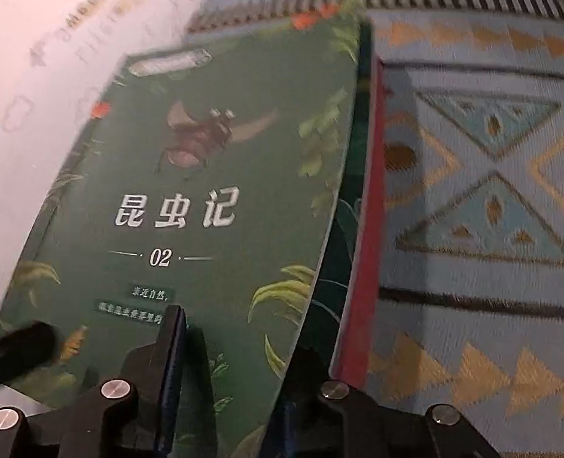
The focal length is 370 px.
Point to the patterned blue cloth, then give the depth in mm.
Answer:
(513, 161), 148 mm

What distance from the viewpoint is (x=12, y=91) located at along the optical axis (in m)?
0.39

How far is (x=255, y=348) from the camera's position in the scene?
11.5 centimetres

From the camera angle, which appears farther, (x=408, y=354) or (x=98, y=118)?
(x=98, y=118)

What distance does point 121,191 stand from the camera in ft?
0.55

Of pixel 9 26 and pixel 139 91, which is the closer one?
pixel 139 91

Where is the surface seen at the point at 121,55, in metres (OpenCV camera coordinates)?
(-0.147, -0.167, 0.298)

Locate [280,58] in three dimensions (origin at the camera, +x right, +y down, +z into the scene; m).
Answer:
(0.002, -0.086, 0.173)

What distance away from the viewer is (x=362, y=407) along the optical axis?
0.249ft

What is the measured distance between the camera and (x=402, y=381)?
0.428 feet

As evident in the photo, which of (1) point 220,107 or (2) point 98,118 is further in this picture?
(2) point 98,118

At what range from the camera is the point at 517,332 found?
4.80 inches

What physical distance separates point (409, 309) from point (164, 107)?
0.16 metres

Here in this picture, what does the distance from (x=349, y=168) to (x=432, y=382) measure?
0.09m

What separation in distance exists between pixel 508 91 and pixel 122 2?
1.400 feet

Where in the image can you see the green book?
(190,173)

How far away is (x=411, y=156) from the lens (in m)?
0.17

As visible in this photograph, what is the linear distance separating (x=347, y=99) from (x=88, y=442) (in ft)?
0.49

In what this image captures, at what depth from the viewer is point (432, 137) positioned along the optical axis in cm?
16.6
